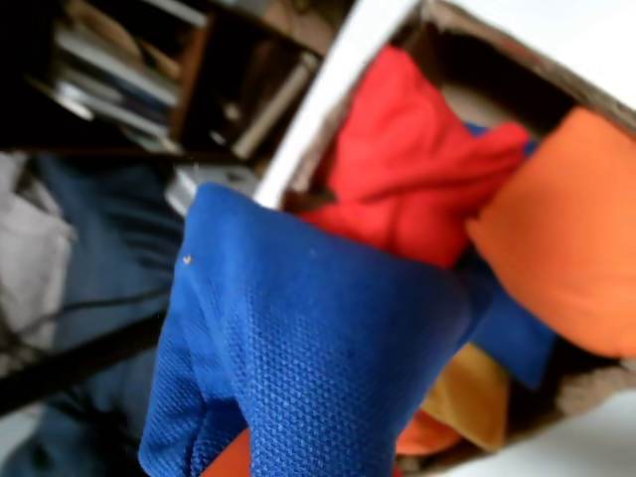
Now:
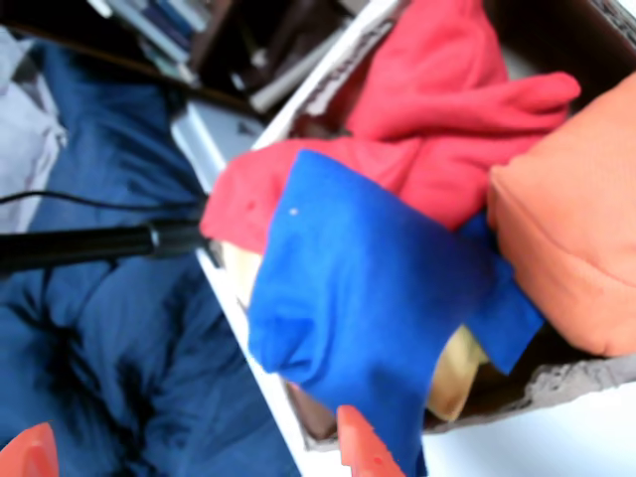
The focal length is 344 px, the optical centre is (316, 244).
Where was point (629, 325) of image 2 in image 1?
[627, 335]
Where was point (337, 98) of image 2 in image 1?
[316, 174]
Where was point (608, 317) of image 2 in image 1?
[607, 332]
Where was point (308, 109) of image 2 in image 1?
[293, 187]
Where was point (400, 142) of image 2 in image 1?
[381, 202]
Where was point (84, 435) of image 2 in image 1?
out of view
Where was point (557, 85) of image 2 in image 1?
[506, 138]
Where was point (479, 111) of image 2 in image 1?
[442, 171]
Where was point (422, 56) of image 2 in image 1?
[381, 132]
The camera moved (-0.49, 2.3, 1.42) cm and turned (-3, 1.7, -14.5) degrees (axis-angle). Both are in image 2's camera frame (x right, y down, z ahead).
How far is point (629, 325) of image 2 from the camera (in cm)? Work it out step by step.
Same point in image 1: (627, 335)
Lens distortion: small
Corrected for the turn = (627, 335) rotated by (3, -1.7, 14.5) degrees = (575, 384)
Shift in y = 384 - 325 = 59 px
Pixels from centre = 384 - 244 = 140 px
Depth = (focal length × move down - pixels from centre × move ahead) / shift = (344 × 2.3 - 140 × 1.42) / 59 = (791.2 - 198.8) / 59 = 592.4 / 59 = 10.0 cm
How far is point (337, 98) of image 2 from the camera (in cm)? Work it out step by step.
Same point in image 1: (316, 174)
Lens distortion: small
Corrected for the turn = (316, 174) rotated by (3, -1.7, 14.5) degrees = (326, 156)
Shift in y = 156 - 98 = 58 px
Pixels from centre = 156 - 244 = -88 px
Depth = (focal length × move down - pixels from centre × move ahead) / shift = (344 × 2.3 - (-88) × 1.42) / 58 = (791.2 - (-124.96)) / 58 = 916.16 / 58 = 15.8 cm
